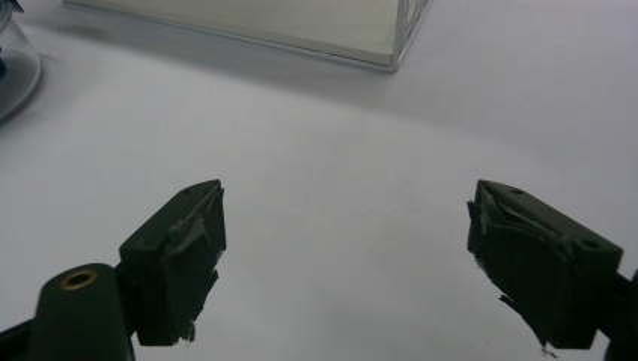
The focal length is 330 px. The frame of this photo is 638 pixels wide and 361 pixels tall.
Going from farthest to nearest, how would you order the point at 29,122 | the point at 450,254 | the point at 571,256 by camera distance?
the point at 29,122
the point at 450,254
the point at 571,256

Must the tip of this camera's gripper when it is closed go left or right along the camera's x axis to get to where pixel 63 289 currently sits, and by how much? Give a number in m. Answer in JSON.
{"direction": "left", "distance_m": 0.056}

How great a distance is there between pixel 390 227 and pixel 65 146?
24.6 centimetres

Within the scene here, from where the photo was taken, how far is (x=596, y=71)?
232 mm

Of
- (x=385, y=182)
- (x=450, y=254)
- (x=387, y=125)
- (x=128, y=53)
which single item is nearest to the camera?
(x=450, y=254)

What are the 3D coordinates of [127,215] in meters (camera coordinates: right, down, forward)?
(-0.122, 0.023, 0.207)

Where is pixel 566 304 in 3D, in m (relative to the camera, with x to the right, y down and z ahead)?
(0.049, 0.025, 0.065)

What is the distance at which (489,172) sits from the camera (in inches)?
7.78

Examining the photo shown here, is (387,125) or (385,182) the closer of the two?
(385,182)

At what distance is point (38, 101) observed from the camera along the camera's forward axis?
10.96 inches

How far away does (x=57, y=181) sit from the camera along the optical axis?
228 mm

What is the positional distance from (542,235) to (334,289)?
11.8 centimetres

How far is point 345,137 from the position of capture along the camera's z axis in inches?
8.82

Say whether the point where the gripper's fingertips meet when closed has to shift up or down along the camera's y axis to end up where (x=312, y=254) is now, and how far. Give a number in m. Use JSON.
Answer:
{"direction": "down", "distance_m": 0.035}

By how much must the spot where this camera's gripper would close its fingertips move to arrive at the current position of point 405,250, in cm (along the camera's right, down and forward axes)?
(3.8, 3.2, 6.5)

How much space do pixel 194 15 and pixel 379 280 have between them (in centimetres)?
28.6

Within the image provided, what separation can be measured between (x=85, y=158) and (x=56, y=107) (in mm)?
76

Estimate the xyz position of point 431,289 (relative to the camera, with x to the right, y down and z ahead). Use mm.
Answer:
(57, 55, 165)

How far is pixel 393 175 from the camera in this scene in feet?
0.669

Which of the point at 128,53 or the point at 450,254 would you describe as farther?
the point at 128,53

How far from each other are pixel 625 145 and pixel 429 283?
0.153m

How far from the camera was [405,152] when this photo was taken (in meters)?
0.212

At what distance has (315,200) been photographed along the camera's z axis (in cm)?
19.9

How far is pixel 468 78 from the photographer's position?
241mm

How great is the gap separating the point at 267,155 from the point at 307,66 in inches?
3.65

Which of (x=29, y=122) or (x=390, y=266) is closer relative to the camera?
(x=390, y=266)

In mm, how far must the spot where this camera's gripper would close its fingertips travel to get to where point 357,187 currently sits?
91
